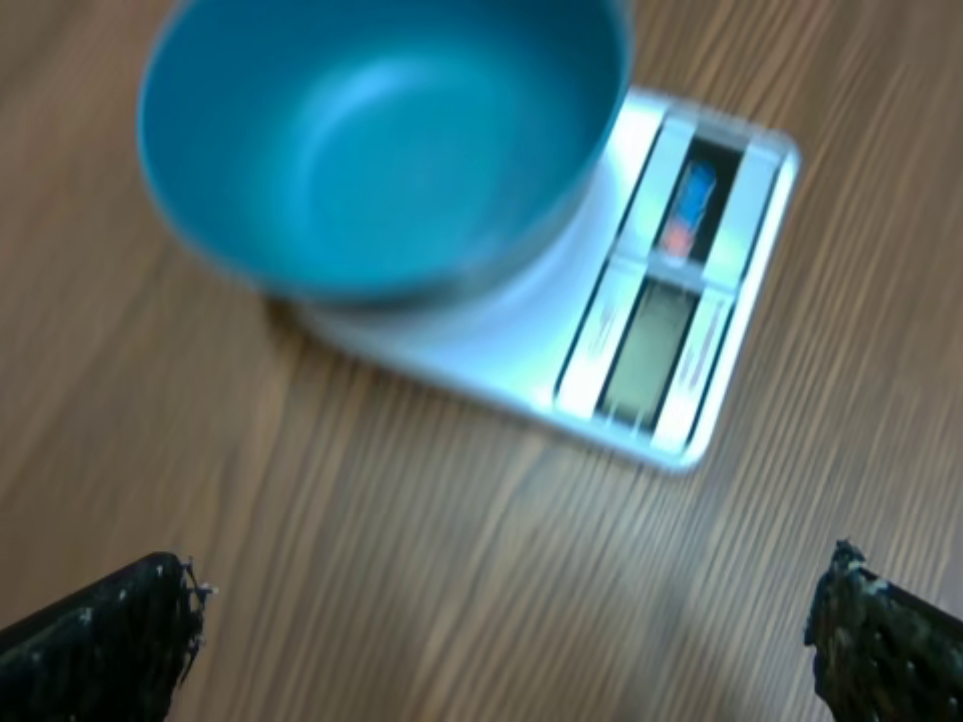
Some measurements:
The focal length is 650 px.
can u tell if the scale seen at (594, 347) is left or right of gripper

Going by the photo, right.

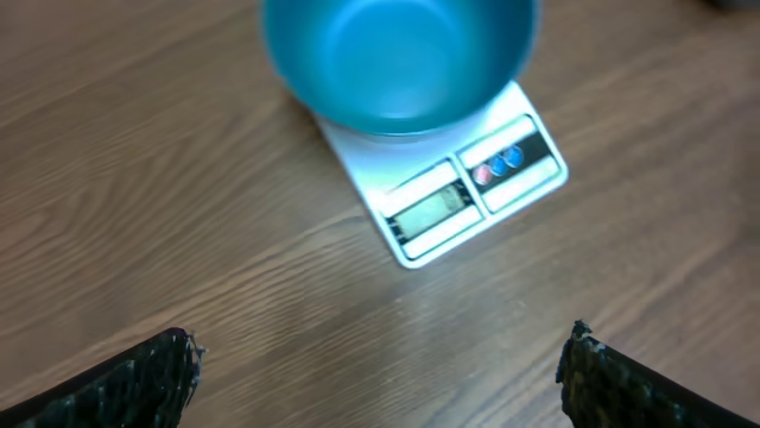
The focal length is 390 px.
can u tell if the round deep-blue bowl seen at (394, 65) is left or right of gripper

Going by the photo, right.

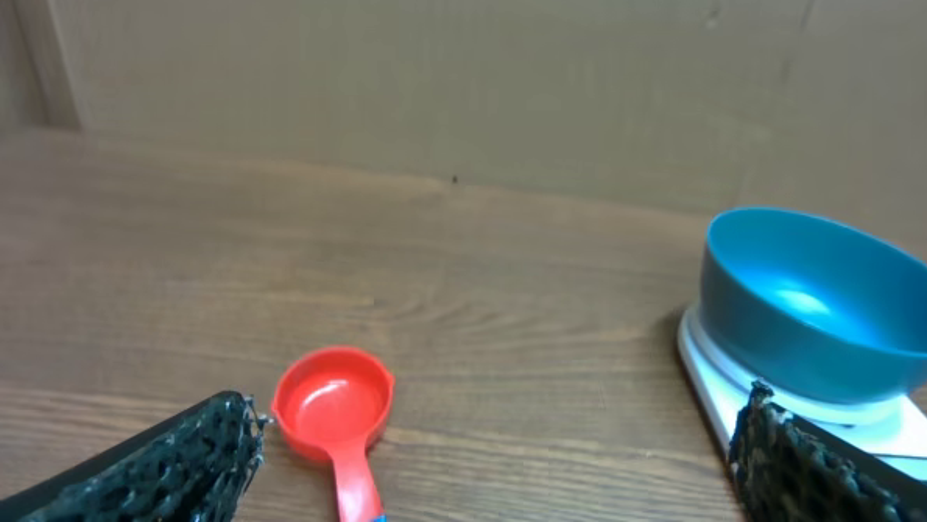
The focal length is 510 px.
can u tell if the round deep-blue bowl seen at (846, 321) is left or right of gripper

Going by the photo, right.

